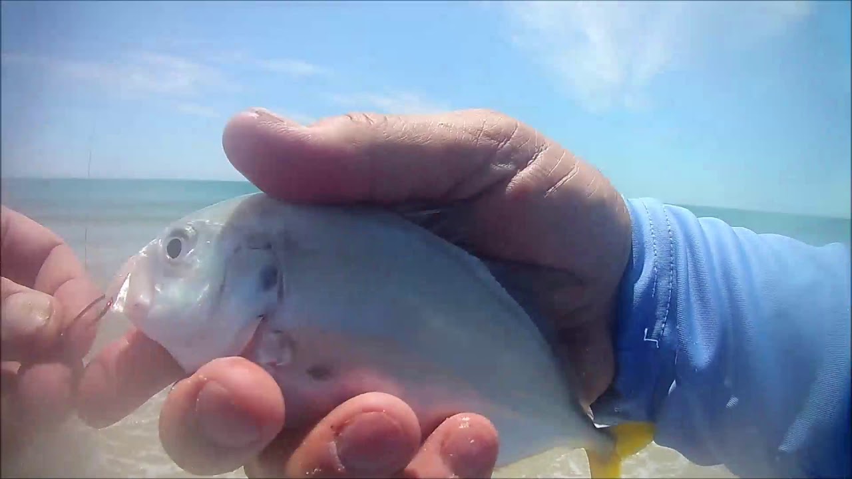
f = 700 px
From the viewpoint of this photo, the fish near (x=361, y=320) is 203 mm away.
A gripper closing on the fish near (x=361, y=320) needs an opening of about 67 mm.
